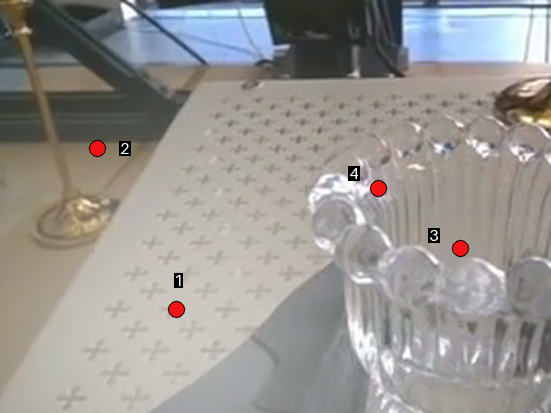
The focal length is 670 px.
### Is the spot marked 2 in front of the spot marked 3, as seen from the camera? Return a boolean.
False

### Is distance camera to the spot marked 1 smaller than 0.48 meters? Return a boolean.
True

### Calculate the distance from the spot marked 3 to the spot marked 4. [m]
0.018

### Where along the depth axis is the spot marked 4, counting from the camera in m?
0.096

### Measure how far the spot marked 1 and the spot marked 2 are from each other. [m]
0.471

